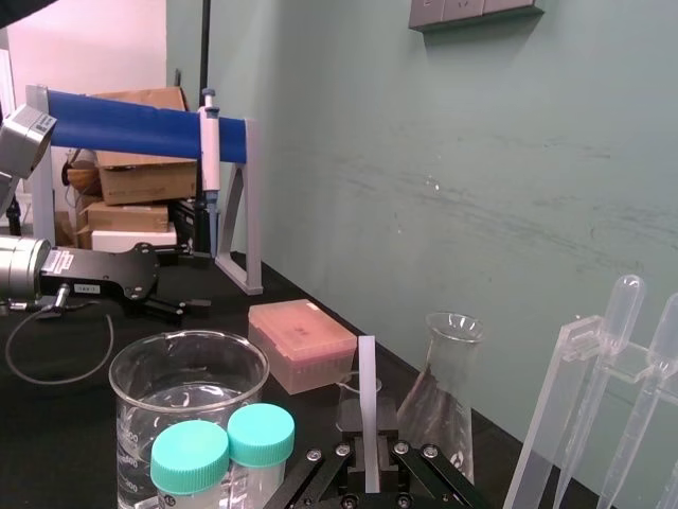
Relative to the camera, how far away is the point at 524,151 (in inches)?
26.80

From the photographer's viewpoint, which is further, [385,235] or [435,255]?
[385,235]

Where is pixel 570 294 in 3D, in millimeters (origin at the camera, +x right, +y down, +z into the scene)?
(348, 50, 635)

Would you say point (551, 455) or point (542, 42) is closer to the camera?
point (551, 455)

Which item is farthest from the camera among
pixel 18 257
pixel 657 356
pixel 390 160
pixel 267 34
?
pixel 267 34

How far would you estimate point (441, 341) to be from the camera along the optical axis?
0.965 feet

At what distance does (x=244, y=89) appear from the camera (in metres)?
1.550

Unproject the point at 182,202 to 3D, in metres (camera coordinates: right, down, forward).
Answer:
(-0.722, -0.267, 1.871)

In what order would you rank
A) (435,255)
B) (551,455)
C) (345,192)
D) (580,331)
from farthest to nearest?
(345,192), (435,255), (551,455), (580,331)

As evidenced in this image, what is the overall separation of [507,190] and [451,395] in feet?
1.658

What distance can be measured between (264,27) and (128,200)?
92.9 centimetres

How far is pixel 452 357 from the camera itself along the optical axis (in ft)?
0.964

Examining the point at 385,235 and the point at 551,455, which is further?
the point at 385,235

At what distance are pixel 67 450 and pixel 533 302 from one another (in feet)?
2.128

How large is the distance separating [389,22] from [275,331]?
76.8 cm

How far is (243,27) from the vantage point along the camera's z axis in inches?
59.82

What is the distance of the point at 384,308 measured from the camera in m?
0.995

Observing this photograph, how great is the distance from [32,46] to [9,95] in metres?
0.288

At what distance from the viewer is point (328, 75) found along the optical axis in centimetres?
110.7

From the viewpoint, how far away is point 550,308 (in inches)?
26.13

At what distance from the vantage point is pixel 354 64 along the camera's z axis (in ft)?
3.334

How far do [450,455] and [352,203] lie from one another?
817 millimetres

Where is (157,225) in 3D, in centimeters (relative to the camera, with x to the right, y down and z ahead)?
(-80.5, -15.6, 180.0)
